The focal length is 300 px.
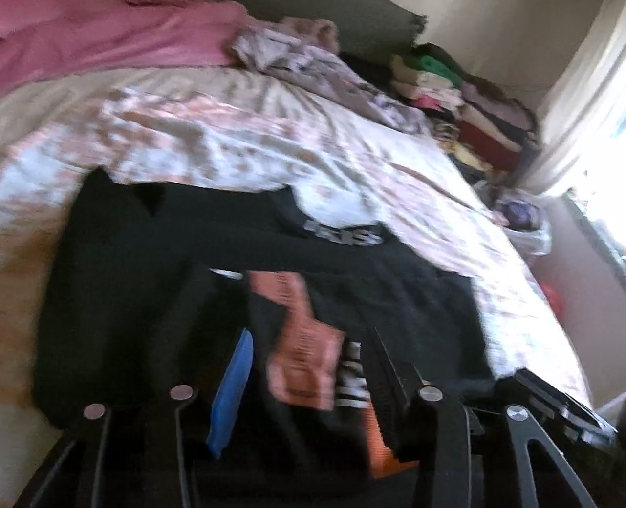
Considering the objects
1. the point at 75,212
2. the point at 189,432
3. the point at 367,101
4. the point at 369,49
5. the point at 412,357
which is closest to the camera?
the point at 189,432

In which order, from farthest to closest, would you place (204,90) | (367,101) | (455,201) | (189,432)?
(367,101), (455,201), (204,90), (189,432)

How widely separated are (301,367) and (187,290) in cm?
8.7

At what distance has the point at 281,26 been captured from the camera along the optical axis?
1.22 meters

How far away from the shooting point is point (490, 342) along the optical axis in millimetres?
324

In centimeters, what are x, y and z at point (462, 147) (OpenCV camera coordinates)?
(84.7, -60.9, 149.0)

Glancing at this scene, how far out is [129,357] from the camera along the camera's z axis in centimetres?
13.7

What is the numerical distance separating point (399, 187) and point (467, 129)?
1.32 metres

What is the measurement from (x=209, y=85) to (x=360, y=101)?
0.44 m

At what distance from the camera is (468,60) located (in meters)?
1.80

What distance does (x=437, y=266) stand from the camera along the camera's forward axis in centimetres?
36.5

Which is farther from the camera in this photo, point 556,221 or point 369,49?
point 369,49

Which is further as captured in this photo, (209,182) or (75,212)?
(209,182)

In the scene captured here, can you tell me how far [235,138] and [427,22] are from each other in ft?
6.62

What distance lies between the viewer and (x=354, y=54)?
155.1cm

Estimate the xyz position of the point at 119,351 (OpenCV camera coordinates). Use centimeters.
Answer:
(-10.8, 5.4, 13.7)

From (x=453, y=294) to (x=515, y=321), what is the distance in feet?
0.60

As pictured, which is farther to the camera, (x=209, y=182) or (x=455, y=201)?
(x=455, y=201)

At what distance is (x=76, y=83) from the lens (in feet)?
1.23

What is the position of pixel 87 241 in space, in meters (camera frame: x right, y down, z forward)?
(-0.157, -0.011, 0.168)

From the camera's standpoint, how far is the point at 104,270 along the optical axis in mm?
166

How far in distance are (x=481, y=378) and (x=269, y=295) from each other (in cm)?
23.2

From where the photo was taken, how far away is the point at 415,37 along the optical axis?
1.54 meters
